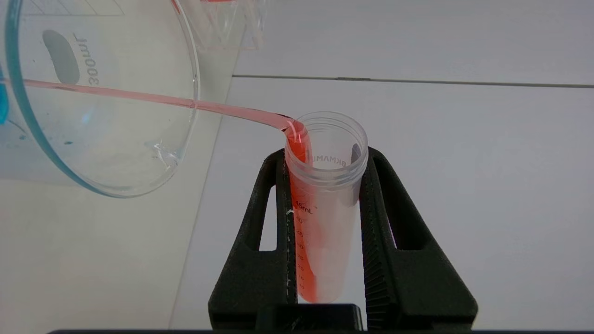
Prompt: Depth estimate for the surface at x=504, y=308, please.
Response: It's about 29.0 cm away.

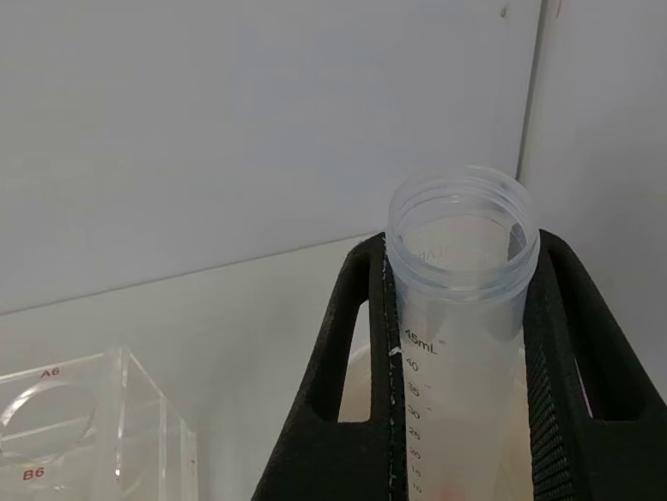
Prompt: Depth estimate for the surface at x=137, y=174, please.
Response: It's about 27.7 cm away.

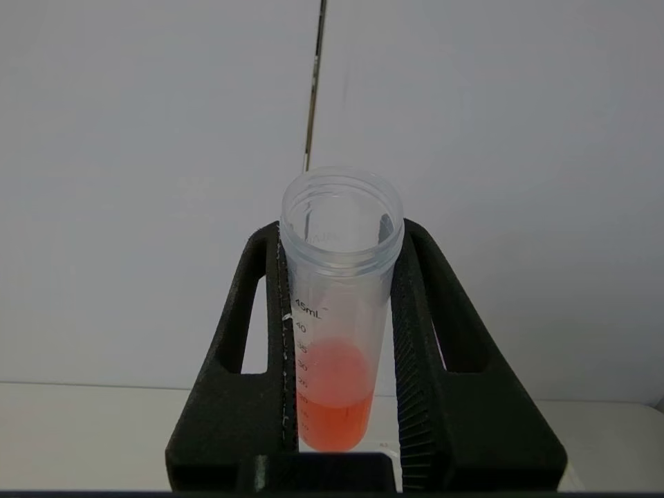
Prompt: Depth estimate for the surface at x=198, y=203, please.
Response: It's about 31.6 cm away.

